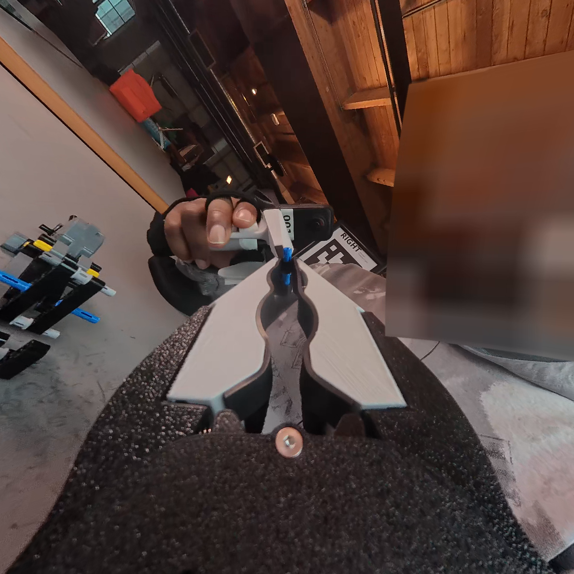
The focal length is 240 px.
depth diff pixel 85,20 - pixel 384,378 (mm) = 2934
depth of pixel 271,338 (mm) = 382
distance pixel 85,20 to pixel 151,397 (mm) = 5102
viewer distance to pixel 530,14 (mm) = 1795
pixel 486,47 distance from lens (mm) = 2124
depth of pixel 45,409 (mm) = 137
lens-to-pixel 151,397 distance (mm) = 64
